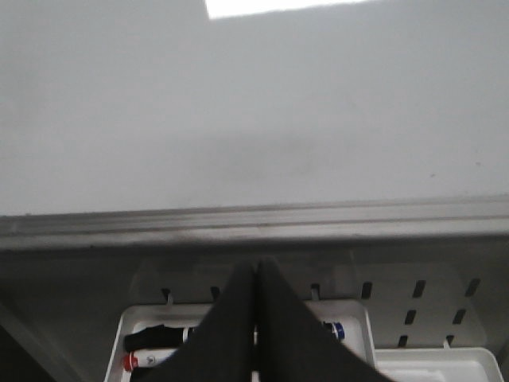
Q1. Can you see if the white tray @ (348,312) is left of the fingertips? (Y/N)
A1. N

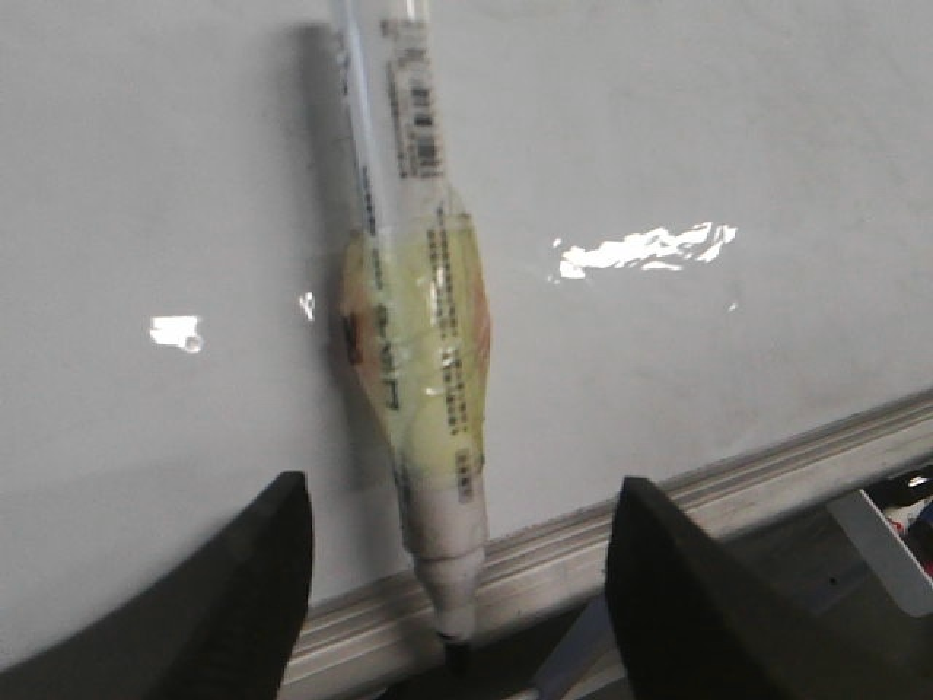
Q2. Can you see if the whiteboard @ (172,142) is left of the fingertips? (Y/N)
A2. Y

